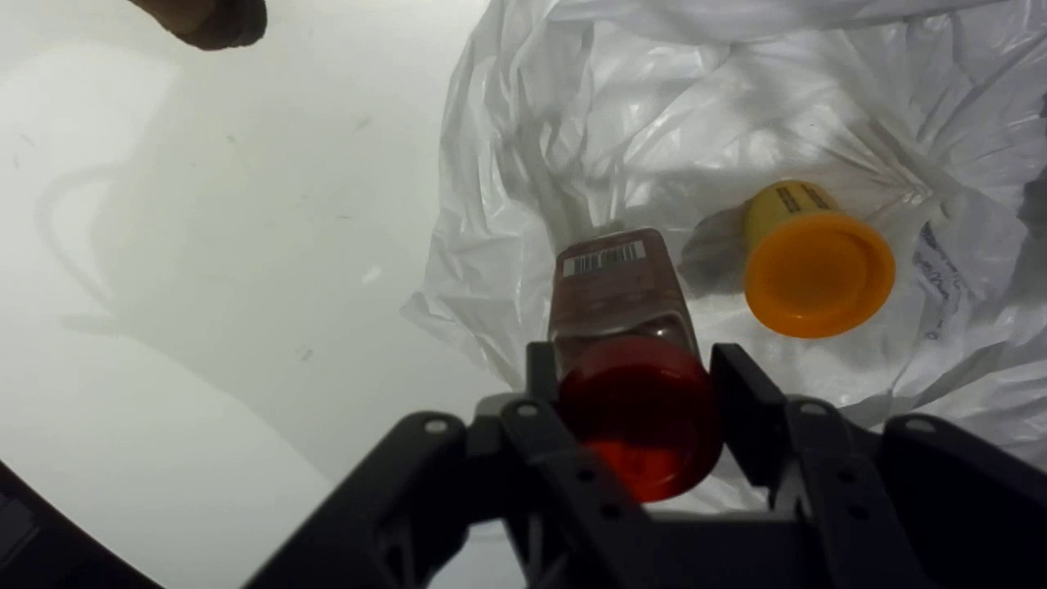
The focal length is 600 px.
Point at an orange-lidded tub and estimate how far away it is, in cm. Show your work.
Location: (818, 278)
Endpoints: (817, 186), (821, 338)
Apparent span = √((821 - 817)² + (338 - 186)²) = 152 px
Physical span ≈ 6.0 cm
Depth = focal length × physical span / apparent span = 600 × 6.0 / 152 = 23.7 cm
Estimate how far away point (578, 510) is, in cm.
8.8
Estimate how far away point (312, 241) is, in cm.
30.9
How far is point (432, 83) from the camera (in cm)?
25.8
